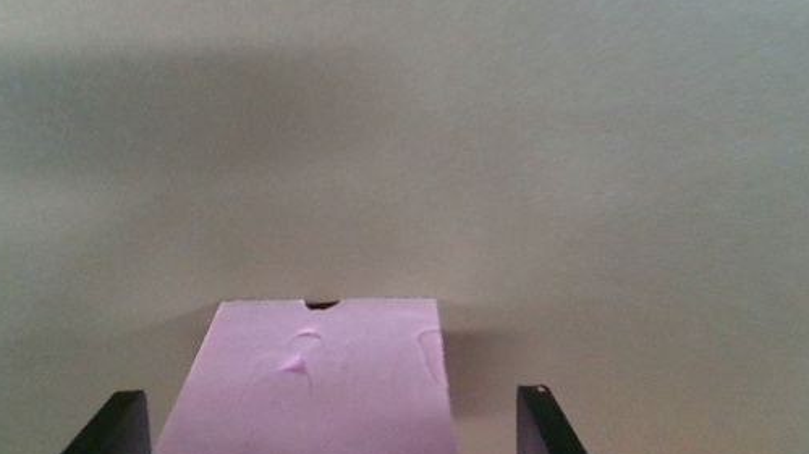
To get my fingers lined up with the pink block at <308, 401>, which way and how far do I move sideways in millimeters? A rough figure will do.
4 left
